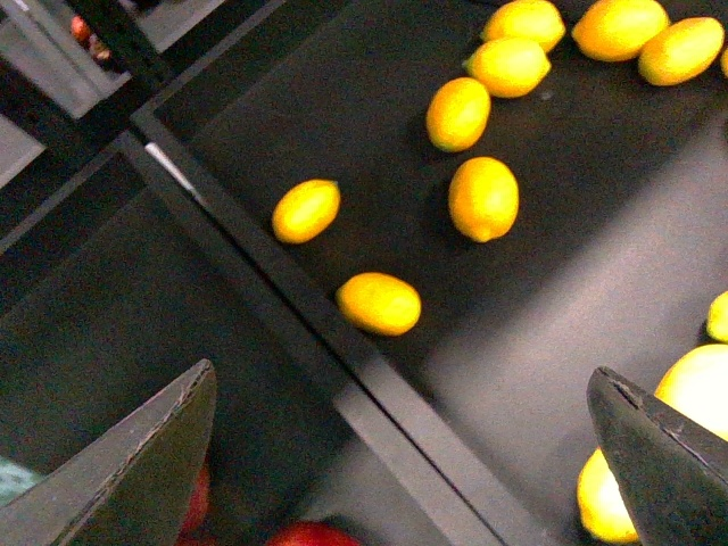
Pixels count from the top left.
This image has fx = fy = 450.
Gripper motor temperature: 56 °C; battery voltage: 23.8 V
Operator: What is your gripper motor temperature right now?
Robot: My gripper motor temperature is 56 °C.
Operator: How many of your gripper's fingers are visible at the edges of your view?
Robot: Two fingers.
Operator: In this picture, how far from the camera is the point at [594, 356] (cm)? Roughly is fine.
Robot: Approx. 38 centimetres.
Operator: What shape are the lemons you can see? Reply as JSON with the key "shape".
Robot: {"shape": "oval"}
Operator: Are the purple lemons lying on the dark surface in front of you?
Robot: The lemons are yellow, not purple.
